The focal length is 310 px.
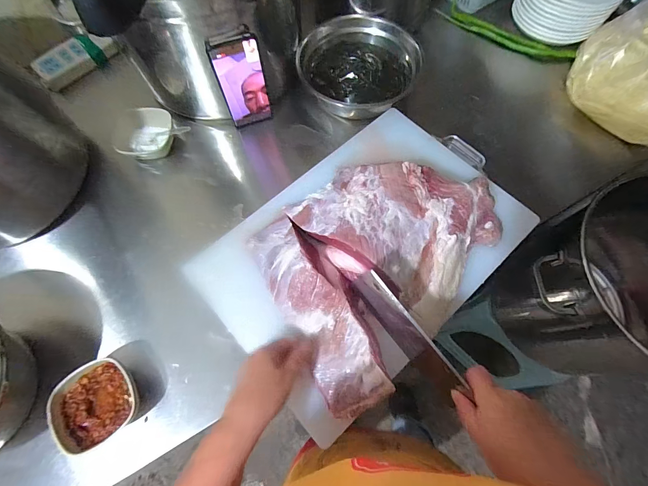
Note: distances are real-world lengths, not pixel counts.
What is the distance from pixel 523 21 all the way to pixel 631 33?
0.190 meters

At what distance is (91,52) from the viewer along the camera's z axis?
63.4cm

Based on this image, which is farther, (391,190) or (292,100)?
(292,100)

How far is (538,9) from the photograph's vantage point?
2.024 ft

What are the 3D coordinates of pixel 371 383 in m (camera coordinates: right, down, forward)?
(0.058, 0.168, 0.378)

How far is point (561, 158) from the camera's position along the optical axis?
26.05 inches

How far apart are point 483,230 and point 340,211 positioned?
21.4 centimetres

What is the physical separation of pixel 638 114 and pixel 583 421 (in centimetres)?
105.3

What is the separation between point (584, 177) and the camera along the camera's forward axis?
631mm

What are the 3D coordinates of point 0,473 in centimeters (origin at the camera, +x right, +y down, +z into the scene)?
(-42.9, 30.6, 41.7)

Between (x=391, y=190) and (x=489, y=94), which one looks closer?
(x=391, y=190)

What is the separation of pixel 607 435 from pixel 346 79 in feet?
4.761

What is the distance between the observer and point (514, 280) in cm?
84.3

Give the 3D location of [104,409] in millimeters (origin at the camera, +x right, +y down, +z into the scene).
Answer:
(-294, 223, 421)

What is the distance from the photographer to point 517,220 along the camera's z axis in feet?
1.644

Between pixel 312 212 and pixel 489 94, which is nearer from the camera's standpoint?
pixel 312 212

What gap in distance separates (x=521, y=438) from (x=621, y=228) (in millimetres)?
808

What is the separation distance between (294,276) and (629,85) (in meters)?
0.638

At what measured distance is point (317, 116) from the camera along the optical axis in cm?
65.3

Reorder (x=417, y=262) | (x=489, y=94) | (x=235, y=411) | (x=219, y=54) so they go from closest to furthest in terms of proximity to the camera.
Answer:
(x=235, y=411), (x=417, y=262), (x=219, y=54), (x=489, y=94)

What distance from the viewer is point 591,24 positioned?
1.958 feet

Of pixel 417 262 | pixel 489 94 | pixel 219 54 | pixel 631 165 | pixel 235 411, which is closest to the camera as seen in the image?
pixel 235 411

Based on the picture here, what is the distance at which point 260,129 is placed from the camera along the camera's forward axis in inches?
24.41
